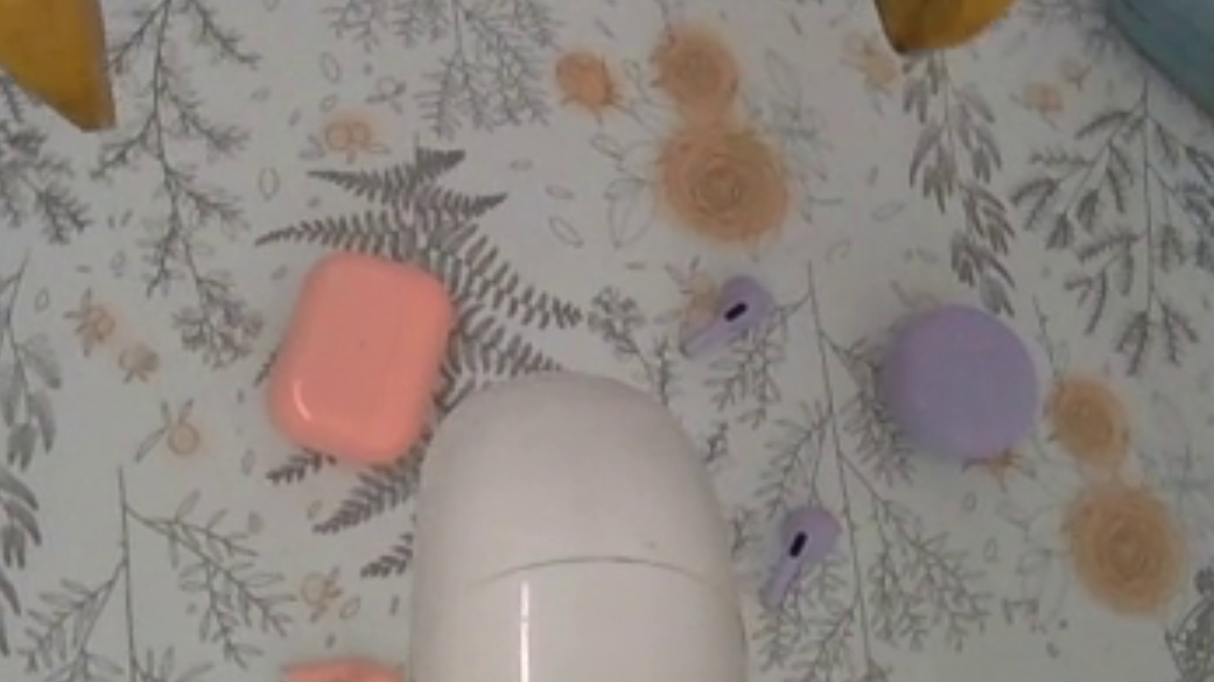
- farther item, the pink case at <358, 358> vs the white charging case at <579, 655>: pink case
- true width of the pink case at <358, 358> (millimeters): 45
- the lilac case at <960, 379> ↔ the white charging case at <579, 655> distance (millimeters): 366
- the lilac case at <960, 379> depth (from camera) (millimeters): 424
